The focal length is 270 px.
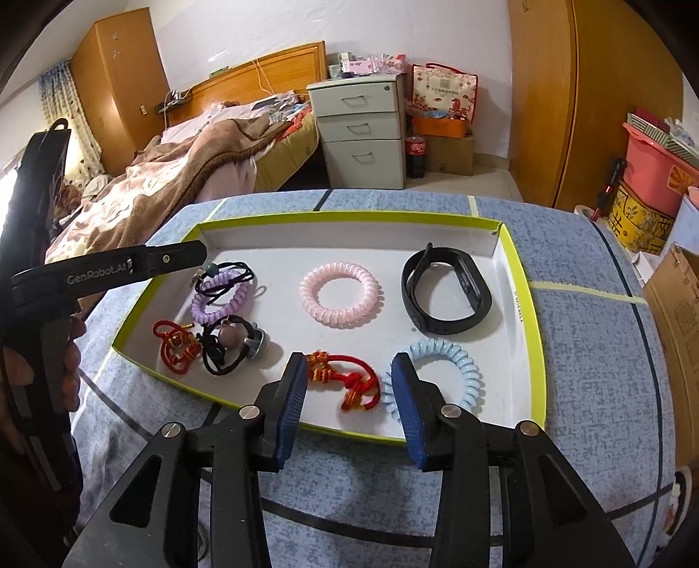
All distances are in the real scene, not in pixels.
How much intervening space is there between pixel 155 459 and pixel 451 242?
0.209 metres

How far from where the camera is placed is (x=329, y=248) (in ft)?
0.715

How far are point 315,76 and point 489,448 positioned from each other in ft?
5.496

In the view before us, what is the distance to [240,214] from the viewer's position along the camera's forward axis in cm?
28.9

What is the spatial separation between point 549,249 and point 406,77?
4.514ft

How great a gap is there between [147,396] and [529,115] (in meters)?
1.420

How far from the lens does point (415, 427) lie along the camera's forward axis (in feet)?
0.248

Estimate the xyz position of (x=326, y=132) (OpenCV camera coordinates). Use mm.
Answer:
(-97, -743, 1077)

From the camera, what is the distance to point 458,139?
3.732ft

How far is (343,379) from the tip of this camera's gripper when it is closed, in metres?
0.012

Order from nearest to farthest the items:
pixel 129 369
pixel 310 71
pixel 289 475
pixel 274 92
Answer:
pixel 289 475, pixel 129 369, pixel 310 71, pixel 274 92

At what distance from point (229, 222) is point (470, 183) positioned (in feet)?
4.460

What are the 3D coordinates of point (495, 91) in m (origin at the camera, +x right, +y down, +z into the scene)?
(0.813, -1.114, 0.997)

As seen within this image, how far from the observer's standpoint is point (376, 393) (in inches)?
5.18

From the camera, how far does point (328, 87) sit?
0.894 m

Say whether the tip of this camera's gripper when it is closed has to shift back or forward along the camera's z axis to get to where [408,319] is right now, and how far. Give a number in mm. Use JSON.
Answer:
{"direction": "forward", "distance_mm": 34}

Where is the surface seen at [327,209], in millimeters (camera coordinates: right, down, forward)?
(-20, -84, 258)

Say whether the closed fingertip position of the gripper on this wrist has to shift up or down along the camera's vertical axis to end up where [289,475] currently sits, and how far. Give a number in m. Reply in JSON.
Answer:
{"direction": "down", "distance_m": 0.055}

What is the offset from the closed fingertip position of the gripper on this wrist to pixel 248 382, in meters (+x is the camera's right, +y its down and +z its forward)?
(-0.061, 0.017, 0.020)

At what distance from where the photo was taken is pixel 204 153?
0.618m

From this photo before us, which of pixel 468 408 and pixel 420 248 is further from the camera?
pixel 420 248

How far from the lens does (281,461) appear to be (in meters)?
0.066

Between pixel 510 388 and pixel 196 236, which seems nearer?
pixel 510 388

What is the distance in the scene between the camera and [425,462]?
63mm

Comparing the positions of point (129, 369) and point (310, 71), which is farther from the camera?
point (310, 71)

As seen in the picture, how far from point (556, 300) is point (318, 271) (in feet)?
0.582

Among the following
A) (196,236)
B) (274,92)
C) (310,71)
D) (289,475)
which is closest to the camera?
(289,475)
